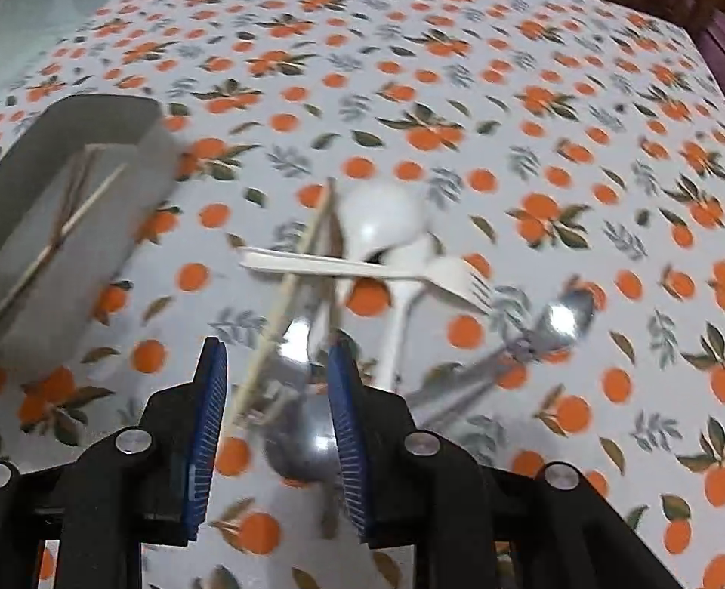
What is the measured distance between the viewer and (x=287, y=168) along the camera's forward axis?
31.8 centimetres

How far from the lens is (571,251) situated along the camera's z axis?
0.28m

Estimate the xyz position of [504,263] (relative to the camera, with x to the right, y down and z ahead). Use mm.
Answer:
(88, -17, 278)

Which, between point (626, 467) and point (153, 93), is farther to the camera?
point (153, 93)

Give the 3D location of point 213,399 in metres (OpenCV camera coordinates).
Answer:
(-0.032, 0.024, 0.097)

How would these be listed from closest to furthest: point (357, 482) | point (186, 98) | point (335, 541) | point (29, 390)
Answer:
point (357, 482) < point (335, 541) < point (29, 390) < point (186, 98)

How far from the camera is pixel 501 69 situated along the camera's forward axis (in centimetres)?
38.6

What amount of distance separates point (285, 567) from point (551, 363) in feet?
0.57

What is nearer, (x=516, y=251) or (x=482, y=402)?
(x=482, y=402)

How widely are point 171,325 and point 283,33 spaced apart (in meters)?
0.33

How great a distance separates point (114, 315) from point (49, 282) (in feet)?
0.17

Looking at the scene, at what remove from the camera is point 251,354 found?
24.7 centimetres

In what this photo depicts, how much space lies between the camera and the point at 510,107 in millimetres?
355

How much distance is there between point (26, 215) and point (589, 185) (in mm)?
437

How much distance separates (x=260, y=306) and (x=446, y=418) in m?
0.12

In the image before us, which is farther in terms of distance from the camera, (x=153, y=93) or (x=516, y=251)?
(x=153, y=93)

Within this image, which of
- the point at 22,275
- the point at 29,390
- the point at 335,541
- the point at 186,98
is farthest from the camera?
the point at 186,98

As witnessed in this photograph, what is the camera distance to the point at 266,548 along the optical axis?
196mm

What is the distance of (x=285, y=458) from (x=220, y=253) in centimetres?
13.5

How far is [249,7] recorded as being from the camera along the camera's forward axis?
0.46 metres

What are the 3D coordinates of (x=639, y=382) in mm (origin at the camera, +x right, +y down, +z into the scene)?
(165, 55, 237)

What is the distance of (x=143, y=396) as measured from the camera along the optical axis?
0.760 ft

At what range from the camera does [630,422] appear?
0.739 feet
